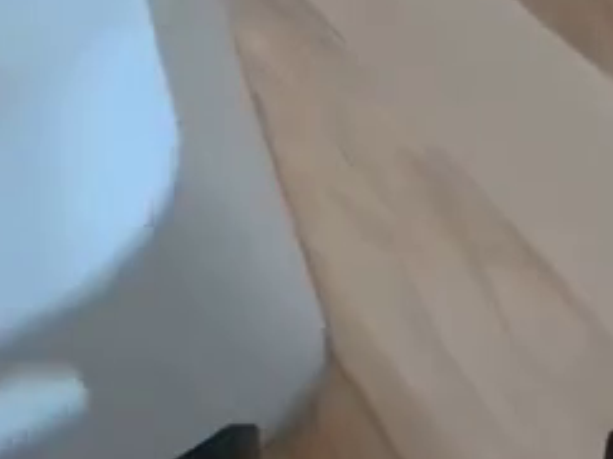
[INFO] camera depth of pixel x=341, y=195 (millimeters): 229
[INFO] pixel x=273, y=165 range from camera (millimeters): 247
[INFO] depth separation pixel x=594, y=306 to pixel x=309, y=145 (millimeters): 65
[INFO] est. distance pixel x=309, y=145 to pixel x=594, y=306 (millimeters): 100
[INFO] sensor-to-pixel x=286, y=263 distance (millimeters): 200
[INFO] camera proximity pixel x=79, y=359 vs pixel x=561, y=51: pixel x=79, y=359
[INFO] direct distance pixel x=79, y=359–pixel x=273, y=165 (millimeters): 110
